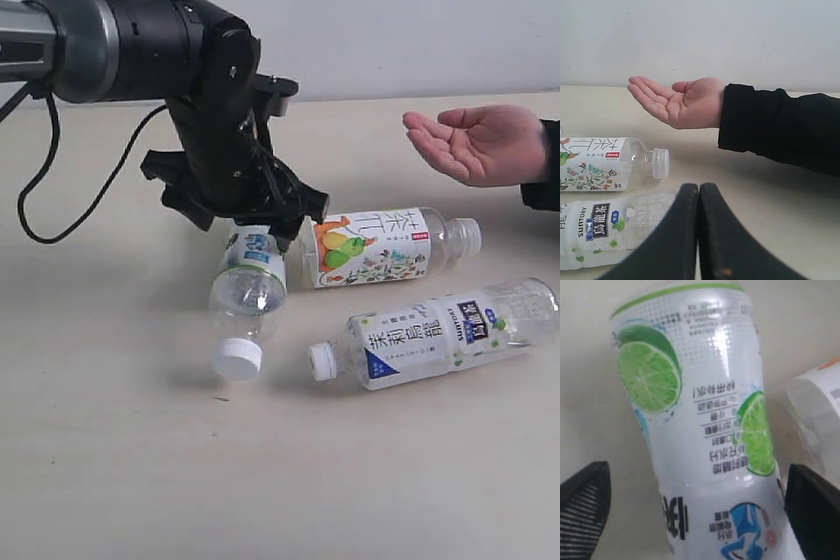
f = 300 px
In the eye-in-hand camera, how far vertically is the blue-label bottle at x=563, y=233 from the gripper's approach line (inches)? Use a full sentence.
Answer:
To line the gripper up with the blue-label bottle at x=563, y=233 in its own frame, it must move 4.7 inches down.
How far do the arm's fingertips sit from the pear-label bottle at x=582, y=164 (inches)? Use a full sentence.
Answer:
Measured at the fingertips, my distance to the pear-label bottle at x=582, y=164 is 11.4 inches.
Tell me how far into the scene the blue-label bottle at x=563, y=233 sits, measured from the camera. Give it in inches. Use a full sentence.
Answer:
Looking through the camera, the blue-label bottle at x=563, y=233 is about 10.9 inches away.
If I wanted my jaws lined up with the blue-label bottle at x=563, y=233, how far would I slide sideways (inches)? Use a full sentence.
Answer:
The sideways correction needed to align the end effector with the blue-label bottle at x=563, y=233 is 4.7 inches left.
